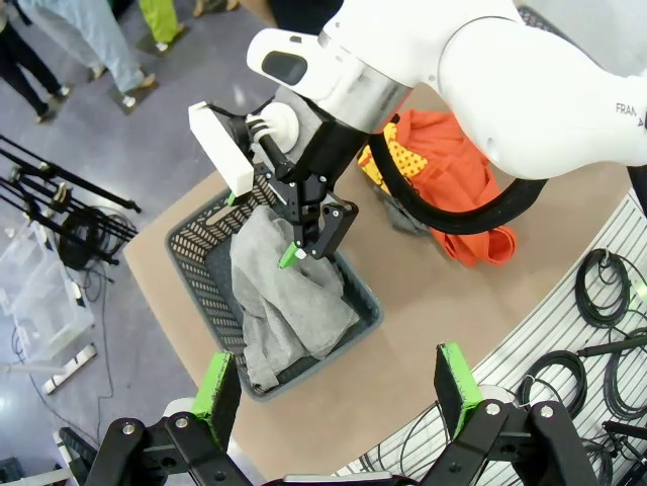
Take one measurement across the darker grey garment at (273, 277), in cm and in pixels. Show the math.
Actual size ≈ 23.5 cm
Endpoints: (249, 219), (307, 354)
Apparent size = √((307 - 249)² + (354 - 219)²) = 147 px
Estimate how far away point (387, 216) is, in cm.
64.5
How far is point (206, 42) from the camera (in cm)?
202.8
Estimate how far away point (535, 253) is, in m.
0.590
